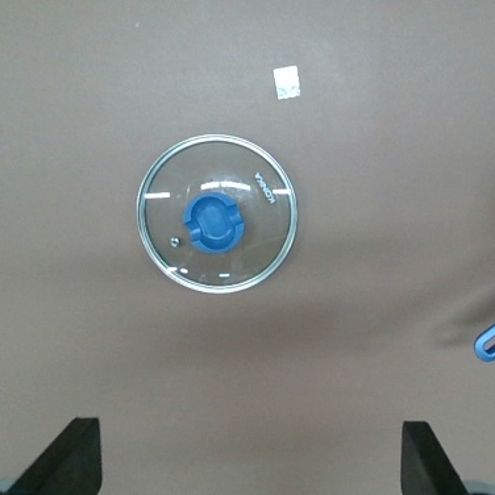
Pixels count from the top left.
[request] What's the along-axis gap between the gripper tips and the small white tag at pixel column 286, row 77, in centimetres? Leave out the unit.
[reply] 38.5
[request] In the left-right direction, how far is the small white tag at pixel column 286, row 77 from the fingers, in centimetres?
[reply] right by 1.0
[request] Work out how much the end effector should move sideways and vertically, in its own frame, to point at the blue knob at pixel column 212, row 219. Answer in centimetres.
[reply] left by 6.2, up by 5.0
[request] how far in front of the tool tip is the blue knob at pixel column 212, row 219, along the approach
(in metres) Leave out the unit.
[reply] 0.339
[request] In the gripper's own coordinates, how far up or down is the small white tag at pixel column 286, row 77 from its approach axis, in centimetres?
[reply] up by 19.6
